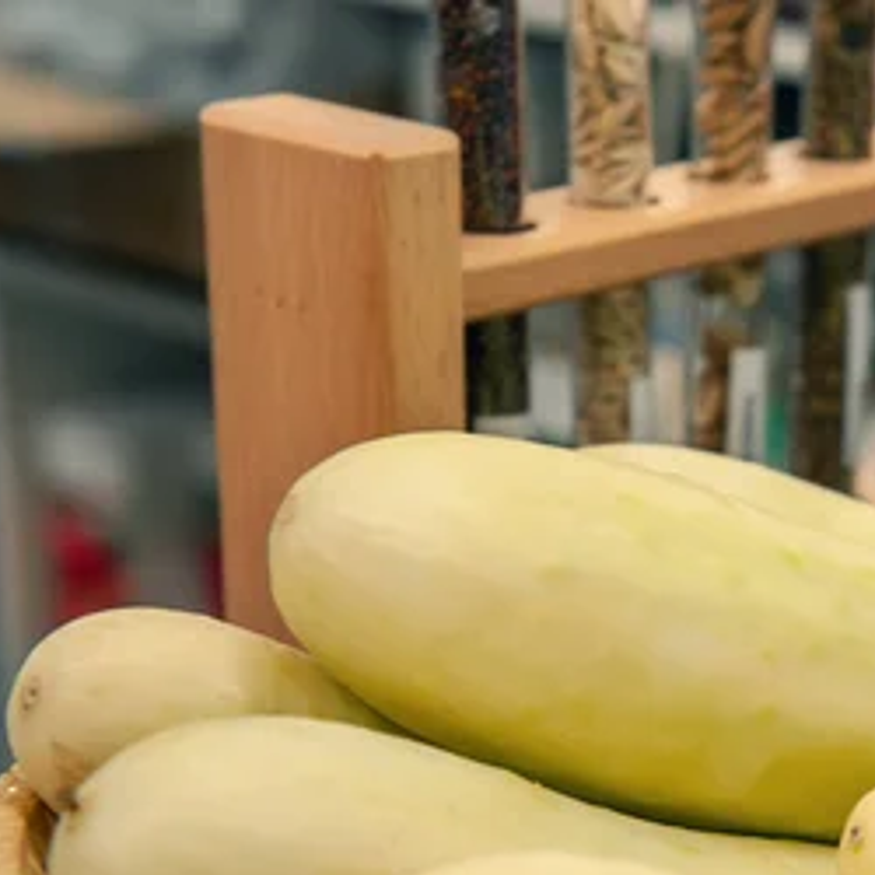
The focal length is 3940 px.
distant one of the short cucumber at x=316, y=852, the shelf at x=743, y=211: the shelf
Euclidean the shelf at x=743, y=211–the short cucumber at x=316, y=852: 0.309m
